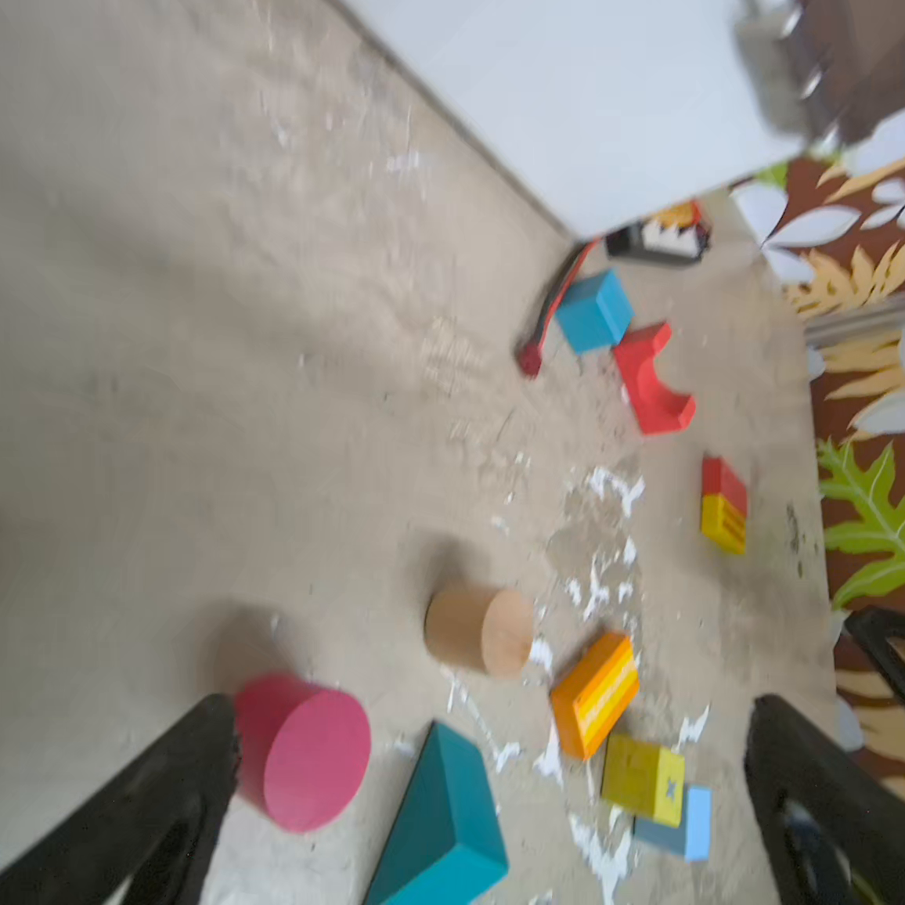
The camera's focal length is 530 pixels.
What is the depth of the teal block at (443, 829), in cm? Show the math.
True size ≈ 3.8 cm
Edge pixels: (398, 812), (506, 853)
Size in the image = sqrt((506 - 398)^2 + (853 - 812)^2) = 116 px
Distance = focal length * true size / size in the image = 530 * 3.8 / 116 = 17.4 cm
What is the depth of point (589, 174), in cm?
25.8
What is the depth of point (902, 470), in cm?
74.7
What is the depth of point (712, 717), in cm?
37.5
